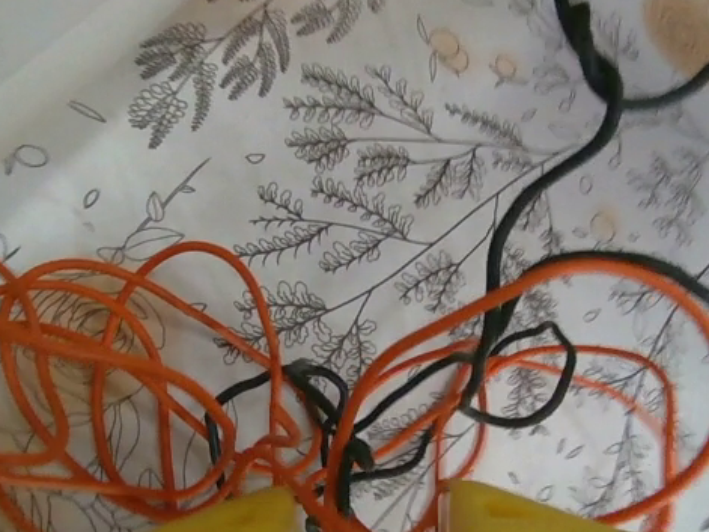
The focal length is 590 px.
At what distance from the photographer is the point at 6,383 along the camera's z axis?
0.337ft

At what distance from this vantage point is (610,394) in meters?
0.154

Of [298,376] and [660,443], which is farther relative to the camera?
[660,443]

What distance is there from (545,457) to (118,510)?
0.319 ft

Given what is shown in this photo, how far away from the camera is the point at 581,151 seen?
17.4 centimetres

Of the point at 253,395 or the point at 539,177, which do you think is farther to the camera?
the point at 539,177

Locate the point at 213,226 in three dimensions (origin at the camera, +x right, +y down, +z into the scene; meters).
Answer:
(-0.030, -0.008, 0.126)

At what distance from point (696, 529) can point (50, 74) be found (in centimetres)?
18.1

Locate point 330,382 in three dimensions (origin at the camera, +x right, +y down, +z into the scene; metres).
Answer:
(-0.005, 0.025, 0.126)

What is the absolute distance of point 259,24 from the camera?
0.475ft

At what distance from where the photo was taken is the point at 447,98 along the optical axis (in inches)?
6.35

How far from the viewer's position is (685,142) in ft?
0.645

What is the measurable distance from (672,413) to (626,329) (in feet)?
0.088

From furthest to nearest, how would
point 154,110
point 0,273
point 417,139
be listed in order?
point 417,139
point 154,110
point 0,273

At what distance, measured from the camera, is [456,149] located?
15.8cm

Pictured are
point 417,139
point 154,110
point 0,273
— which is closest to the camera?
point 0,273

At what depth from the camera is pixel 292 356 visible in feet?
0.408

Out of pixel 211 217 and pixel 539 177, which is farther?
pixel 539 177

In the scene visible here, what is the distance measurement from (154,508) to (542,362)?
9.8 cm

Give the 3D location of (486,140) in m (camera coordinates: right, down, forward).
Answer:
(0.036, -0.034, 0.162)

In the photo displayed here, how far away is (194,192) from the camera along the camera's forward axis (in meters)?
0.127

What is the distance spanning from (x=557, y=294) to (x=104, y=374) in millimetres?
113

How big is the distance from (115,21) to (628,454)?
0.152 metres
